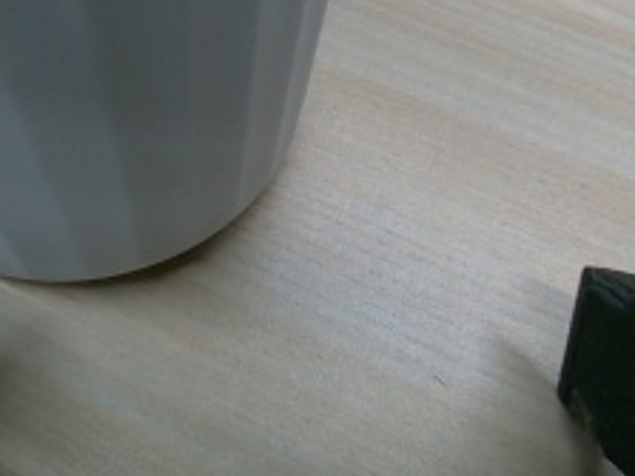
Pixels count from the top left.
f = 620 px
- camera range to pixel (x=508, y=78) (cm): 16.4
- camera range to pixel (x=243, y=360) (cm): 12.1
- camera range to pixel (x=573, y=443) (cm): 12.4
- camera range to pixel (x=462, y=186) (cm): 14.7
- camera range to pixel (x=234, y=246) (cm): 13.1
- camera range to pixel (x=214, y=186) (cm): 10.2
